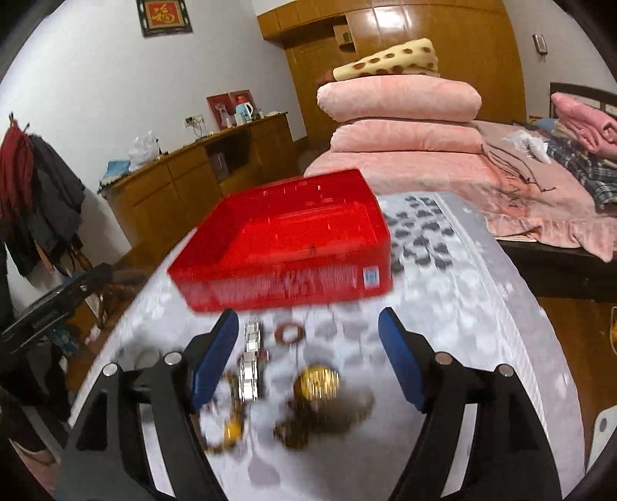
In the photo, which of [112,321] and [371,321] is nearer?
[371,321]

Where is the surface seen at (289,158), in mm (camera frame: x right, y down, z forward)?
(-235, -1139, 2709)

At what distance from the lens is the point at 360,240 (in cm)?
32.3

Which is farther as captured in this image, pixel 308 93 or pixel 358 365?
pixel 308 93

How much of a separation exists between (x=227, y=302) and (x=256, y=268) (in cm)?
6.6

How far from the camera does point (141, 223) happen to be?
1269 mm

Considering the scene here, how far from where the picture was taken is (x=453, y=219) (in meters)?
0.308

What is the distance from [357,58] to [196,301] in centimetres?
359.4

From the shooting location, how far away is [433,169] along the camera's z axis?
25.76 inches

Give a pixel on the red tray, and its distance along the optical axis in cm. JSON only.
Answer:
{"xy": [285, 243], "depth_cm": 36.2}

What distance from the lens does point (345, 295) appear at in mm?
231

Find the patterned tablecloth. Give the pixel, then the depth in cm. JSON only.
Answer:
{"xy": [462, 308], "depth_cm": 19.1}

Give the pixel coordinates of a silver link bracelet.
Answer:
(252, 360)

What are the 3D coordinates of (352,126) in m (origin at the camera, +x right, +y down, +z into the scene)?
(0.172, -0.504, 0.840)

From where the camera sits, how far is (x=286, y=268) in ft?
0.704

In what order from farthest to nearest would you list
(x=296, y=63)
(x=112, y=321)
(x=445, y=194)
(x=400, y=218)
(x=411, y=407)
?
1. (x=296, y=63)
2. (x=112, y=321)
3. (x=445, y=194)
4. (x=400, y=218)
5. (x=411, y=407)

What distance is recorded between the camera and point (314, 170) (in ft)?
2.693

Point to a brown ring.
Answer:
(288, 333)

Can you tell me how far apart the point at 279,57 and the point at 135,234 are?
351.1 centimetres

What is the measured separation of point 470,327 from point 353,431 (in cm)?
13.6

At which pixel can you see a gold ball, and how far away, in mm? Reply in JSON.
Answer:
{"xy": [317, 382], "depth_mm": 167}

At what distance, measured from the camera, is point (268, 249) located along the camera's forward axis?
0.360 metres
